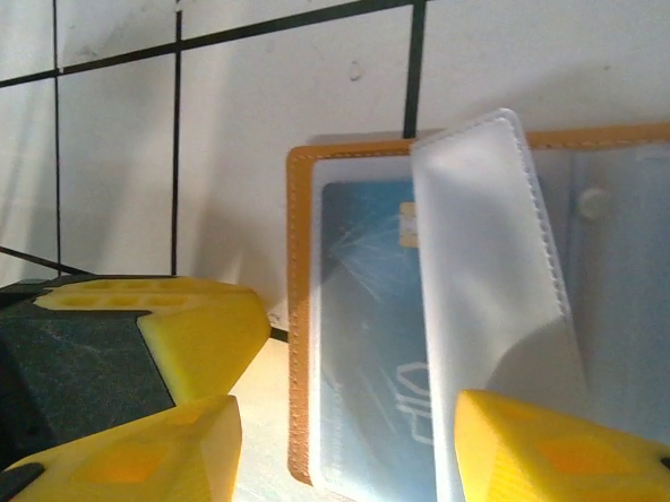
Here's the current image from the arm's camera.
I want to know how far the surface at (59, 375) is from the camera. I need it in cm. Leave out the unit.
11.0
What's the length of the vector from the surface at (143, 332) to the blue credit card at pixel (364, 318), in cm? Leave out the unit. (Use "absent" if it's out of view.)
5.6
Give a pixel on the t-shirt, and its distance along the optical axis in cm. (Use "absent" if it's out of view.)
absent
